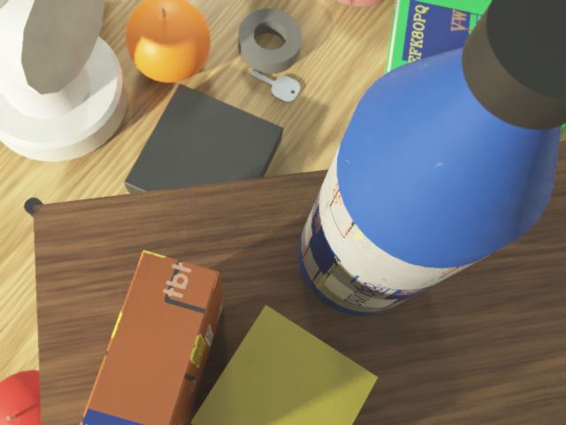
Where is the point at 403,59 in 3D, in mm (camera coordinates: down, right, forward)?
(-145, 115, 544)

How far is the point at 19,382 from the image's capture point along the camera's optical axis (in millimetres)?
406

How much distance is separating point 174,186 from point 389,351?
26.3 centimetres

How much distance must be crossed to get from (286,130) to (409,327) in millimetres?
290

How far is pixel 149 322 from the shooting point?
19.5 cm

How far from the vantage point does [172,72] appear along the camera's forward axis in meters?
0.50

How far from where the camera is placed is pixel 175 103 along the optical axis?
508 mm

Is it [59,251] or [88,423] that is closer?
[88,423]

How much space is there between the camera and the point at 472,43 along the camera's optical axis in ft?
0.40

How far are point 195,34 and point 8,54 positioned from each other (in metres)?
0.18

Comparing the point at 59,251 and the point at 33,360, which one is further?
the point at 33,360

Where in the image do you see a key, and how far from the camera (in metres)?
[280, 87], 0.549 metres

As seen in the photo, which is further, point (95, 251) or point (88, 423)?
point (95, 251)

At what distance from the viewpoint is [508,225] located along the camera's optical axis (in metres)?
0.16

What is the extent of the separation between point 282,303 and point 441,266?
0.12 meters

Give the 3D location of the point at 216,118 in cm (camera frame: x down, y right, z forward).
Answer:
(-8.3, -5.9, 50.7)

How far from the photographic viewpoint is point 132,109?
1.748 feet

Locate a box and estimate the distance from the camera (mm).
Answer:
(202, 145), 498 mm

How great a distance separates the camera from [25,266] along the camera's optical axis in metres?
0.48
